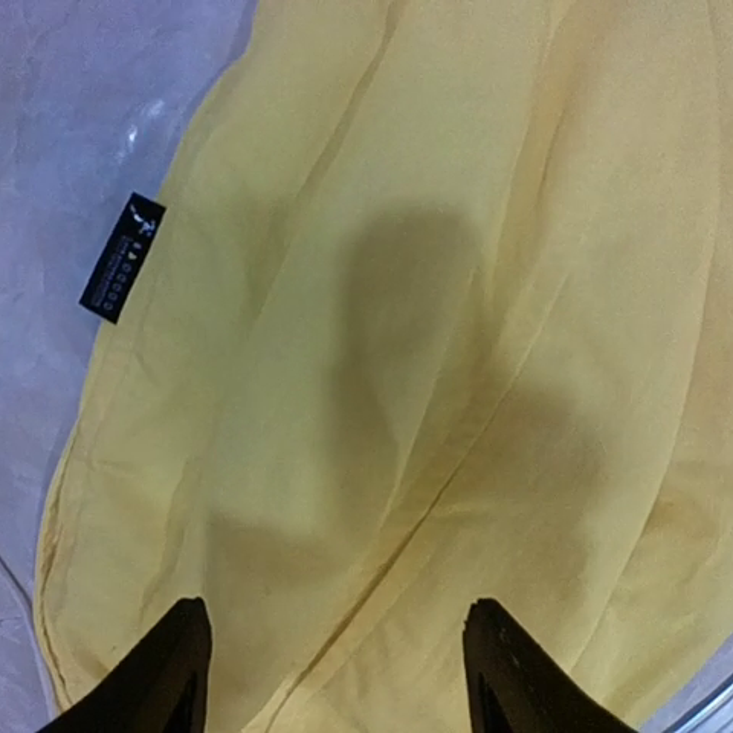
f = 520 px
Query: Would the NumPy slice img[:, img.shape[1] // 2:] include the small black tag seen at (119, 263)?
Result: no
Query: If the gripper swept sideways toward the small black tag seen at (119, 263), which of its sides, left or right, would the gripper reach last, as seen from the camera?
Result: left
